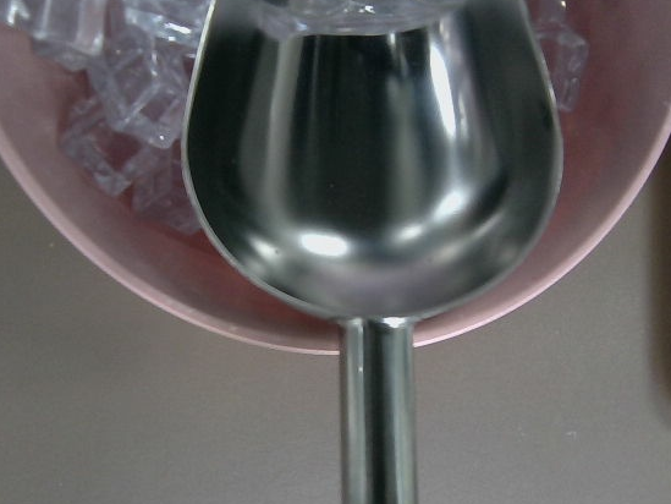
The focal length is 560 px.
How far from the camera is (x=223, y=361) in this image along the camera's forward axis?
243mm

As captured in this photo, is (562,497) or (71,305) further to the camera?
(562,497)

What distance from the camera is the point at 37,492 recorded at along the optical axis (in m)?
0.235

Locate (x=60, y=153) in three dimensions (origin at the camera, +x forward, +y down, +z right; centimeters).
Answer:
(16.2, -2.8, -7.9)

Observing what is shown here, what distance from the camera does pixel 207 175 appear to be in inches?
5.39

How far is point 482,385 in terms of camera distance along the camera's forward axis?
268 millimetres

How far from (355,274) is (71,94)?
0.356 ft

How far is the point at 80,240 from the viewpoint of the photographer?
0.148m

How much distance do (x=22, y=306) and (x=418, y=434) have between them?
18.2 centimetres

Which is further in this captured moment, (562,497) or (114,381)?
(562,497)

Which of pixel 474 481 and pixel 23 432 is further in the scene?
pixel 474 481

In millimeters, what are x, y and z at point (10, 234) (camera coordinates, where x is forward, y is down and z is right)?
(221, -7, -128)

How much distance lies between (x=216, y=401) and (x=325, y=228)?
5.49 inches

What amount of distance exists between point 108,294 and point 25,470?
8.3 cm

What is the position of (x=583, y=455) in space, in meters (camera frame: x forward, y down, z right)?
(0.284, 0.103, 0.125)

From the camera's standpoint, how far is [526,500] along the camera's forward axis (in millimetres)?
281

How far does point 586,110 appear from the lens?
0.654ft

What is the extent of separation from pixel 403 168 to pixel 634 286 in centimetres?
19.3

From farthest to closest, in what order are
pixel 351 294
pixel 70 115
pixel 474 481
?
pixel 474 481
pixel 70 115
pixel 351 294

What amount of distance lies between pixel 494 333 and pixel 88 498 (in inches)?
7.67

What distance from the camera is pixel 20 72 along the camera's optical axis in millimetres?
158

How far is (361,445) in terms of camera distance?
10.0 centimetres

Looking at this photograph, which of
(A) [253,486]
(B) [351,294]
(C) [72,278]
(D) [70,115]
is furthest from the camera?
(A) [253,486]
